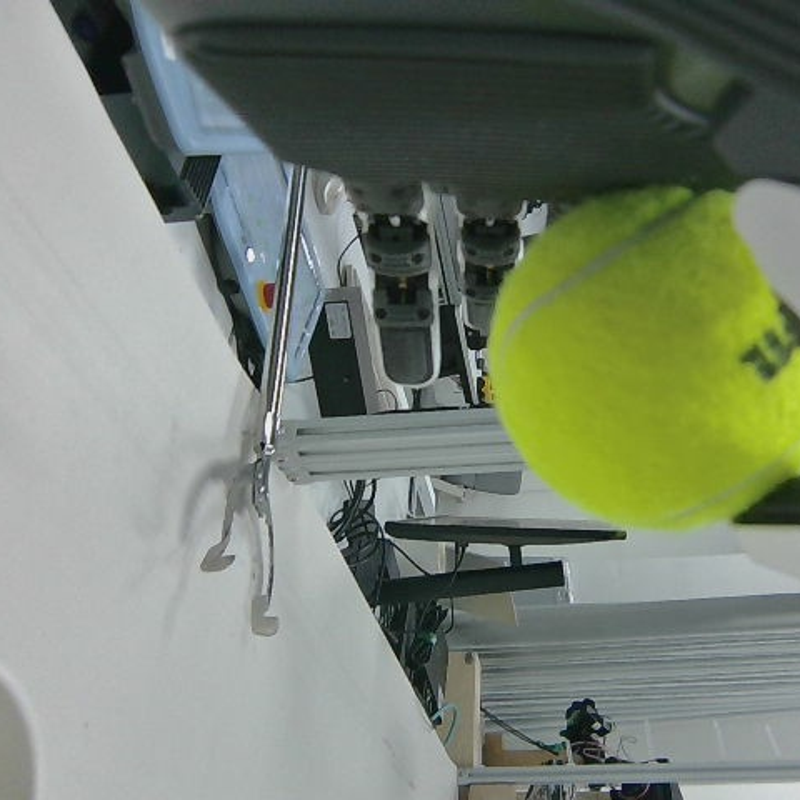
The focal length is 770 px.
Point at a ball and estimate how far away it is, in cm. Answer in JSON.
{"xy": [660, 395], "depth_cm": 11.6}
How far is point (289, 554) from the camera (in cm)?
73.1
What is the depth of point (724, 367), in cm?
11.4
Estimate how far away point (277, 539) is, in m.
0.701
